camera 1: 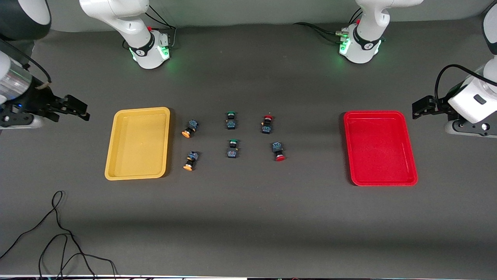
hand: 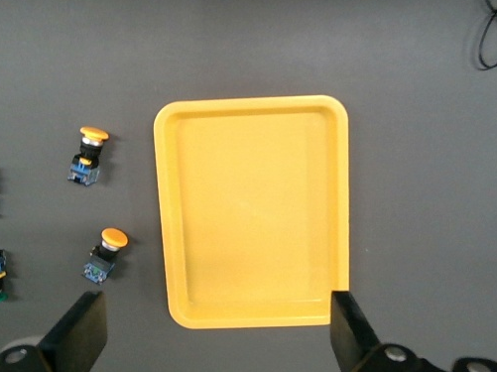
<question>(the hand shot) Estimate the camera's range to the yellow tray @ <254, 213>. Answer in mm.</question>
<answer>571mm.</answer>
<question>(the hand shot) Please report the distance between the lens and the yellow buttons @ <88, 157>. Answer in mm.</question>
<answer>531mm.</answer>
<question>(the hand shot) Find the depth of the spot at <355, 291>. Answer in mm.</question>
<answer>598mm.</answer>
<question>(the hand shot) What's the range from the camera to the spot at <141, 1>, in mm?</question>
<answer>516mm.</answer>
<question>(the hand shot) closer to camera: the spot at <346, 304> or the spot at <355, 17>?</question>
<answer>The spot at <346, 304>.</answer>
